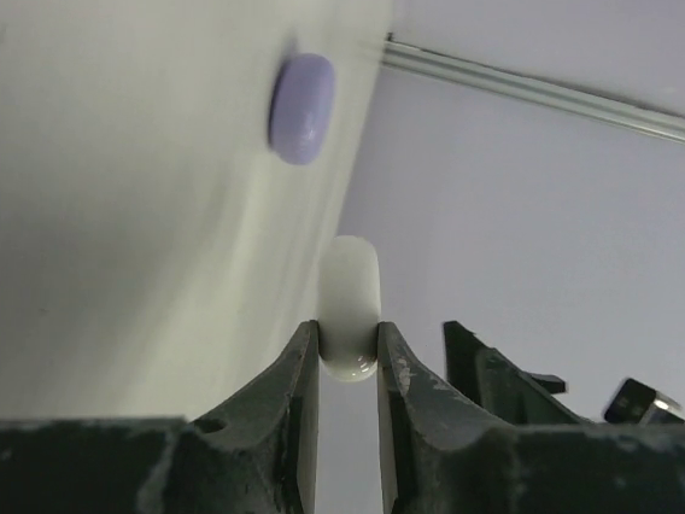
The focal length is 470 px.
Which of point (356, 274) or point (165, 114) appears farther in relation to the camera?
point (356, 274)

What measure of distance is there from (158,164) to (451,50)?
75.6cm

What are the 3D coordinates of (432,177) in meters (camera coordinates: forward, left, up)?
(0.795, -0.152, 0.133)

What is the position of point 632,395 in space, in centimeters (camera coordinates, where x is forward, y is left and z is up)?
(35.6, -22.7, -10.8)

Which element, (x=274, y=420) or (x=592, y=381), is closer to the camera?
(x=274, y=420)

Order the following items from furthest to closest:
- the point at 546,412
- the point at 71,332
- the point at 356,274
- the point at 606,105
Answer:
the point at 606,105 > the point at 546,412 > the point at 356,274 > the point at 71,332

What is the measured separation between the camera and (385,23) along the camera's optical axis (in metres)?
0.629

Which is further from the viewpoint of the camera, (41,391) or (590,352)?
(590,352)

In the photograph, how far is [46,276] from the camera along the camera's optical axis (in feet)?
0.277

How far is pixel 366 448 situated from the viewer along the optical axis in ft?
2.695

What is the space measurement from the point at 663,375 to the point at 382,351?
886 mm

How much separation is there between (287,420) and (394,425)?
17 millimetres

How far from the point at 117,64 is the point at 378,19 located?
1.639ft

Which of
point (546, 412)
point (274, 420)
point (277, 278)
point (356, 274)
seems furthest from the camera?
point (277, 278)

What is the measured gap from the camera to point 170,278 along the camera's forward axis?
0.140m

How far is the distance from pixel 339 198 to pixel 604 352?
1.761ft

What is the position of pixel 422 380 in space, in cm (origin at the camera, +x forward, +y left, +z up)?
(9.5, -1.6, -2.5)

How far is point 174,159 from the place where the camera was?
0.123 metres

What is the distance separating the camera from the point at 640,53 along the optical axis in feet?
2.041

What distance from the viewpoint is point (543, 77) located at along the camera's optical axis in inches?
30.00

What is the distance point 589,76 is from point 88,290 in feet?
2.655

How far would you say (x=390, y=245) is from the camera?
804mm

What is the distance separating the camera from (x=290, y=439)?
2.50 inches
